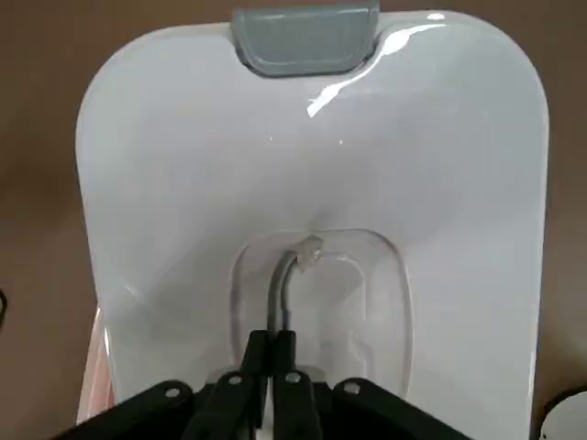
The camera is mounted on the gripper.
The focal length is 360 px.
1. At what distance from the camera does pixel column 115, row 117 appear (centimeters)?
15.6
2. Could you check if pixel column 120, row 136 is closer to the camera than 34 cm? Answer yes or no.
yes
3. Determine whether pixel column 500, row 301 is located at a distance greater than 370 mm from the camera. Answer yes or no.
no
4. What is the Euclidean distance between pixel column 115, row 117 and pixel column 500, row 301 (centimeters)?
21.0
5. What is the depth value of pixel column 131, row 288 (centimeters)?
17.6
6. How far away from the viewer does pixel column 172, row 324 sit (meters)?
0.183
